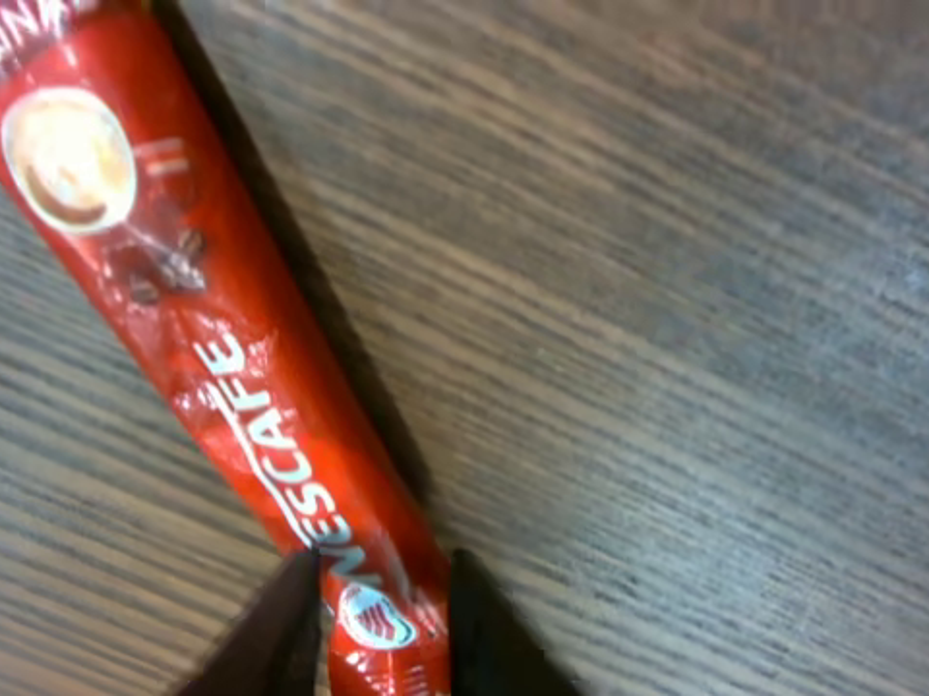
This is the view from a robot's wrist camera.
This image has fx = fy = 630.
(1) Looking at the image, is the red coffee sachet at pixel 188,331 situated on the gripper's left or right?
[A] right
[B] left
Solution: B
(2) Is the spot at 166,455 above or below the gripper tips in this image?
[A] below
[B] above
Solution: B
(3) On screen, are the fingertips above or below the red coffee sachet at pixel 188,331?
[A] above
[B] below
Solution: B
